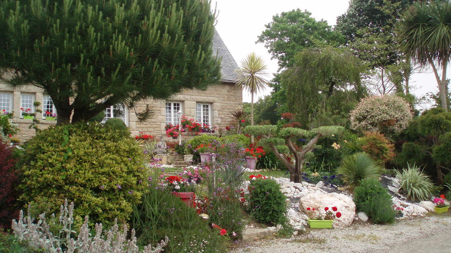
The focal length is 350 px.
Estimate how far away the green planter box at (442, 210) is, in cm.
708.2
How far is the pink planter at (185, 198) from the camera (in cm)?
486.7
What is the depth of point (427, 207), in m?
7.246
